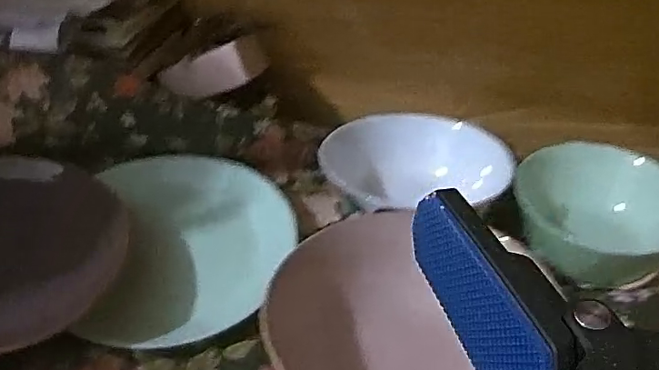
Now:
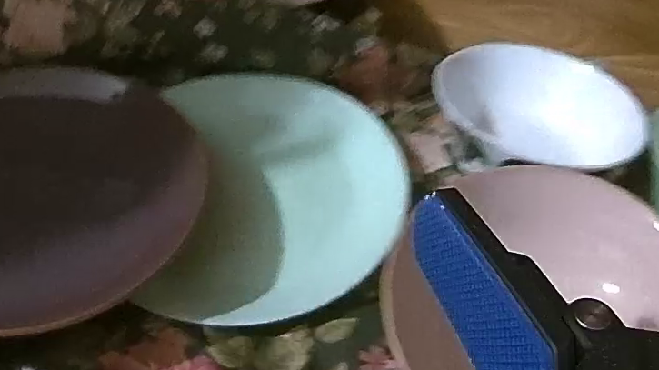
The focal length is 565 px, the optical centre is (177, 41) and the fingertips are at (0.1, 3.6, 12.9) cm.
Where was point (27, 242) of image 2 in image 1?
out of view
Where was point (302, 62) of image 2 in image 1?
[210, 143]
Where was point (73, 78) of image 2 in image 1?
[21, 164]
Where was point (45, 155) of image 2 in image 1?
[2, 226]
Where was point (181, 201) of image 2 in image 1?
[110, 256]
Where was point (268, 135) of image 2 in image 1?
[183, 204]
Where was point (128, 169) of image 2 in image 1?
[69, 231]
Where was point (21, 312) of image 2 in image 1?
out of view
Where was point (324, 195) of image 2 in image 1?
[230, 247]
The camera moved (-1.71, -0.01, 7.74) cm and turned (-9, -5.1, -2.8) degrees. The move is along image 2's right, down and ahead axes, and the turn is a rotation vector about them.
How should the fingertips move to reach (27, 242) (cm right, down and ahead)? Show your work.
Same point in image 1: out of view, so can't triangulate
Estimated depth ~ 25.9 cm
Right of the camera ~ -7.4 cm
Down from the camera ~ 9.9 cm
From the fingertips = (right, down, depth) - fingertips = (-7.4, 9.9, 25.9) - (0.1, 3.6, 12.9) = (-7.5, 6.3, 13.0) cm
If I closed now, would that point be between the fingertips? no
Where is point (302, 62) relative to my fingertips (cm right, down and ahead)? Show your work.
Same point in image 1: (210, 143)
Lens distortion: small
Without the rotation = (210, 143) rotated by (9, 5.1, 2.8) degrees = (257, 56)
Disparity in x = 257 - 302 = -45 px
Pixels from centre = 257 - 177 = 80 px
Depth = (focal length * move right - pixels from centre * move ahead) / disparity = (565 * (-1.71) - 80 * 7.74) / (-45) = (-966.15 - 619.2) / (-45) = -1585.35 / (-45) = 35.2 cm
Right of the camera = (x - centre x) * depth / focal length = (302 - 177) * 35.2 / 565 = 7.8 cm
Down from the camera = (y - centre y) * depth / focal length = (62 - 41) * 35.2 / 565 = 1.3 cm
From the fingertips = (right, down, depth) - fingertips = (7.8, 1.3, 35.2) - (0.1, 3.6, 12.9) = (7.7, -2.3, 22.3) cm
If I closed now, would that point be between the fingertips? no
